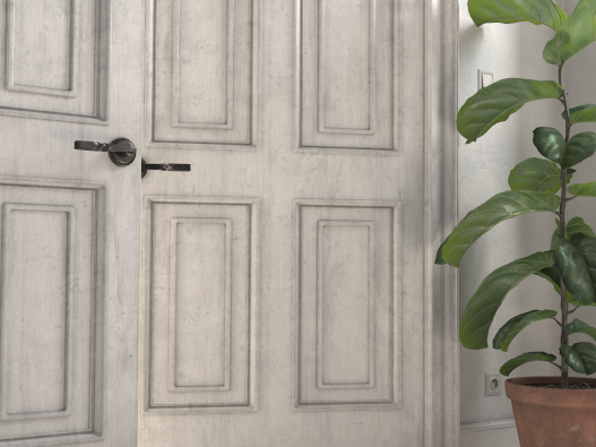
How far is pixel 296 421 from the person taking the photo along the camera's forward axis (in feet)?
10.8

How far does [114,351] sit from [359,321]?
96 centimetres

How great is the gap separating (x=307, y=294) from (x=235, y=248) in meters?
0.29

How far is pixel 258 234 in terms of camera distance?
10.8ft

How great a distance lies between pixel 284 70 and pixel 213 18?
11.4 inches

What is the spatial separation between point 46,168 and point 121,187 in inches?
8.8

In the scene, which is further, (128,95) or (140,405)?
(140,405)

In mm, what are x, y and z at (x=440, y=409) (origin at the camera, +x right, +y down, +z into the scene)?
(483, 629, 3415)

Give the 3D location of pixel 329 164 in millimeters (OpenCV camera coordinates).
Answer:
(105, -196, 3354)

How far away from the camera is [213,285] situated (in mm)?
3265

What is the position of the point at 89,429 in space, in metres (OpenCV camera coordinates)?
(-0.56, 0.56, 2.69)

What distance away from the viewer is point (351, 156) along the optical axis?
337 centimetres

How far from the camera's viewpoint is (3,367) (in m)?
2.55

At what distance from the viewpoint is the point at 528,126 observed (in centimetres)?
374

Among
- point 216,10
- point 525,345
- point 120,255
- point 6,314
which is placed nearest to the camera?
point 6,314

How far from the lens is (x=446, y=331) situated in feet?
11.2

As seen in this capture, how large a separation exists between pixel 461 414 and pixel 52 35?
1.87 m

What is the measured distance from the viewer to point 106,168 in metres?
2.73

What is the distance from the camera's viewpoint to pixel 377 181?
3391 mm

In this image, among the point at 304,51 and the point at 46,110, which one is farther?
the point at 304,51

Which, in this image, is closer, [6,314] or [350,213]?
[6,314]

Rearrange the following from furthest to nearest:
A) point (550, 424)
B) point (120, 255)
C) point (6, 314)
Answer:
point (550, 424), point (120, 255), point (6, 314)

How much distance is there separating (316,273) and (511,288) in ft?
2.12
